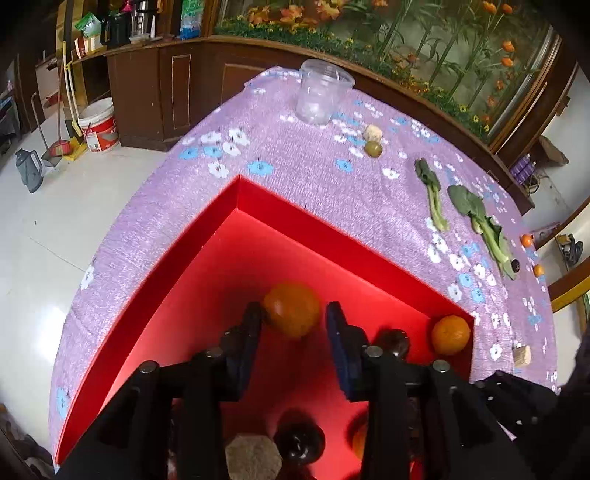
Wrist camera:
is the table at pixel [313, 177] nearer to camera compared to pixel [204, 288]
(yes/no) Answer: no
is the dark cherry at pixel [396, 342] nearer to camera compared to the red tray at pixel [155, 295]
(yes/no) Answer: no
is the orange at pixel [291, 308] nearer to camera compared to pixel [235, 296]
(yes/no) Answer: yes
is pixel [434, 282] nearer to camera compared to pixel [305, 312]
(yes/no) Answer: no
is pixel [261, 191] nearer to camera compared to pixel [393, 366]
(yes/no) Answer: no
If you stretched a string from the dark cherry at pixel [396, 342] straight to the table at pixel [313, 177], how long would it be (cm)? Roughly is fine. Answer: 17 centimetres
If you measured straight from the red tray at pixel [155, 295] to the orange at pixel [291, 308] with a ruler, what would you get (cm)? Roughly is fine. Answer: 8 centimetres
